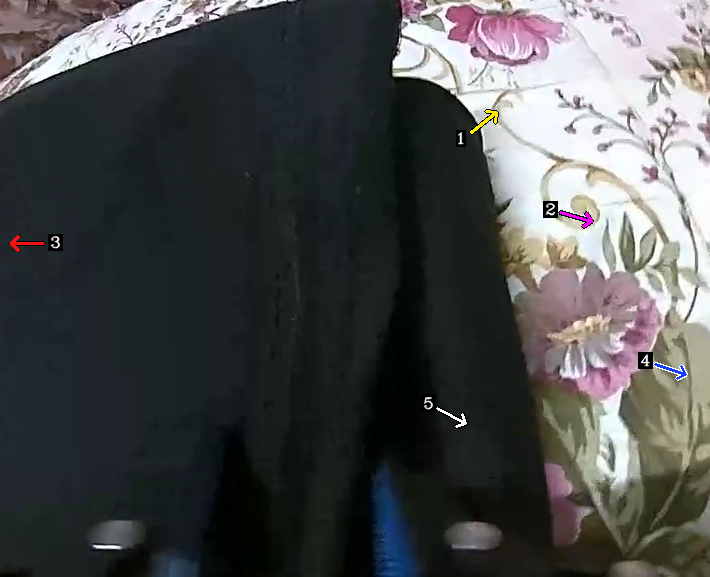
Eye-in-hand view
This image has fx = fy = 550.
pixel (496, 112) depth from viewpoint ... 234 mm
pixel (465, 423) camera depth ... 111 mm
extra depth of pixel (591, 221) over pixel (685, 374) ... 41 mm
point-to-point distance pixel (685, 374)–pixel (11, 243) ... 238 mm
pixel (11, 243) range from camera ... 174 mm
